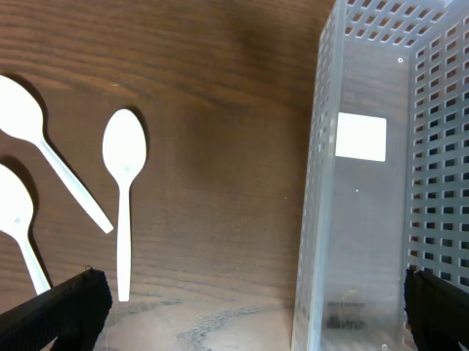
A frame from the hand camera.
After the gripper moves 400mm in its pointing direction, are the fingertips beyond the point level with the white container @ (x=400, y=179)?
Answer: yes
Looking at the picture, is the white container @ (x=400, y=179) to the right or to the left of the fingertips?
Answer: right
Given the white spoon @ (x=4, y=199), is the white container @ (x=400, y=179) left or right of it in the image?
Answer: right
